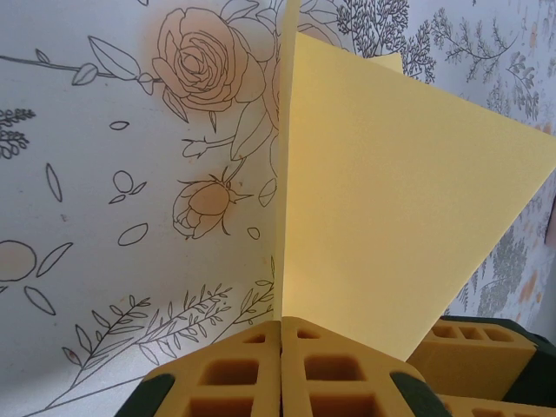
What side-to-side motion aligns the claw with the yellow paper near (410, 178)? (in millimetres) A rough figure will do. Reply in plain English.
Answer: The TCP must translate sideways to align with the yellow paper near (410, 178), by 43 millimeters right.
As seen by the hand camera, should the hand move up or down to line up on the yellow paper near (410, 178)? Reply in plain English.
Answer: In image space, the end effector points at the yellow paper near (410, 178) after moving up.
